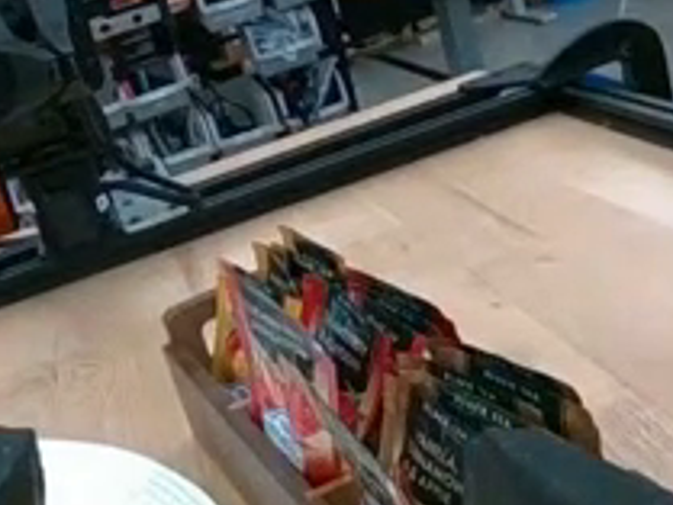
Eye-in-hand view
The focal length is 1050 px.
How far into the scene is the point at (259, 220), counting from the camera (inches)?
Roughly 29.0 inches.
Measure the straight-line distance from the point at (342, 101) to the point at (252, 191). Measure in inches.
Estimated: 64.1 inches.
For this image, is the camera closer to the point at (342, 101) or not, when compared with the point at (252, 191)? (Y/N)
N
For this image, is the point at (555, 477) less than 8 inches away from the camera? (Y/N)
Y
